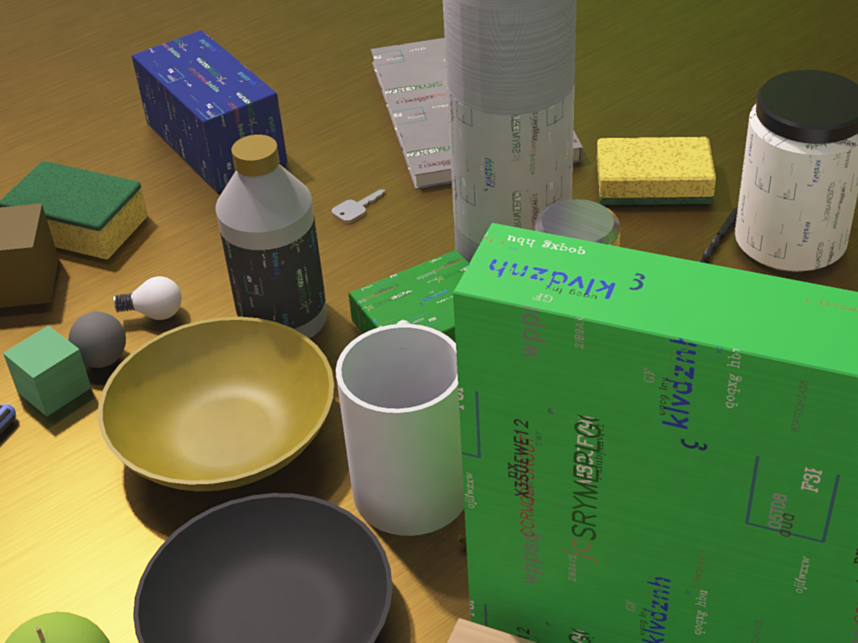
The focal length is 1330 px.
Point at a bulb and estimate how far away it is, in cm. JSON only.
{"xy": [152, 299], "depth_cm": 96.3}
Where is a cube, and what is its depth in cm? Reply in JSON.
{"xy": [47, 370], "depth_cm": 89.6}
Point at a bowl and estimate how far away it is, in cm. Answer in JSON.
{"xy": [216, 403], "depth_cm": 91.0}
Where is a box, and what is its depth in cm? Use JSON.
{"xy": [205, 104], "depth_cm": 107.4}
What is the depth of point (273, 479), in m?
0.86
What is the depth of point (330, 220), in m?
1.06
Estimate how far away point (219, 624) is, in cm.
77.3
